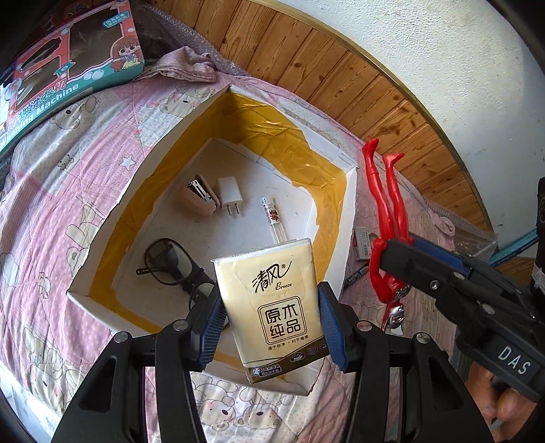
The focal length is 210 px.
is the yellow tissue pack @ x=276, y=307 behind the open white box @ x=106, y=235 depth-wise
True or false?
False

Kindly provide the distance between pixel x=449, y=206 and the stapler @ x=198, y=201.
85.9 centimeters

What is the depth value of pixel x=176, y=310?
23.0 centimeters

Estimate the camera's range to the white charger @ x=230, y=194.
29.3 centimeters

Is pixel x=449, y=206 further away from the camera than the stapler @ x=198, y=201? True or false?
True

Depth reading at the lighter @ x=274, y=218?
32.4 centimeters

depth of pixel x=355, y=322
8.0 centimeters

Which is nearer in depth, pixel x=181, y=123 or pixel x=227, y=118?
Pixel x=181, y=123

